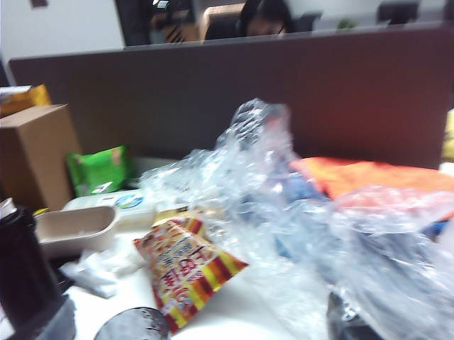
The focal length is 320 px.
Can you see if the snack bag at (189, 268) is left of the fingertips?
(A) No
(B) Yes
B
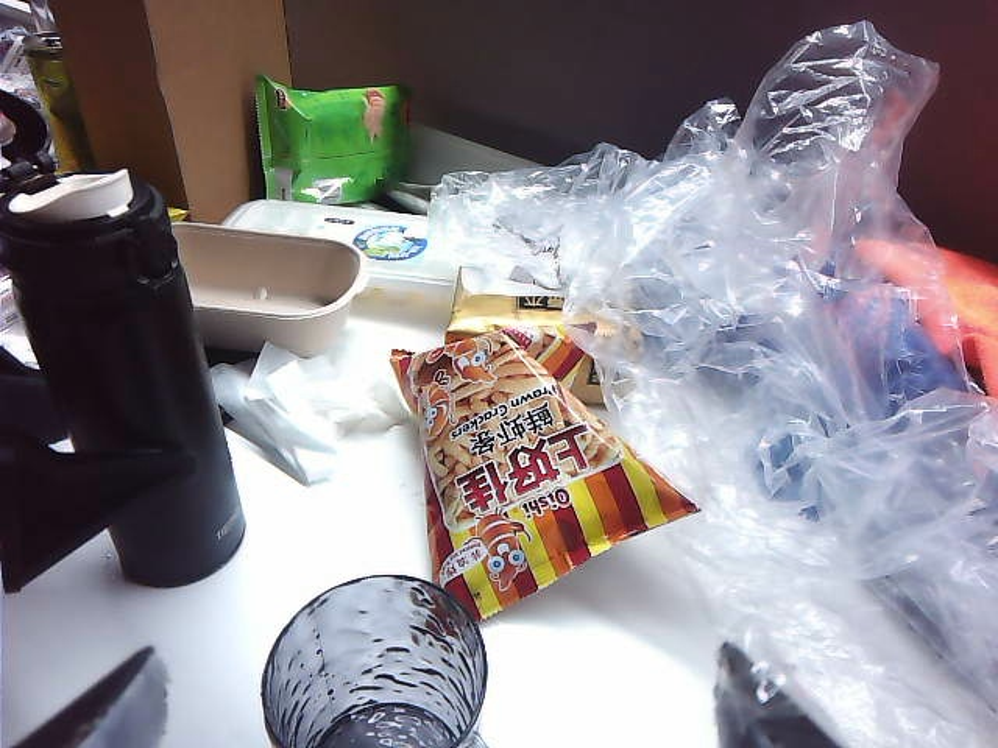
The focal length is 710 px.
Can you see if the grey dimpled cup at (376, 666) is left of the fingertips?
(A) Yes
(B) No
A
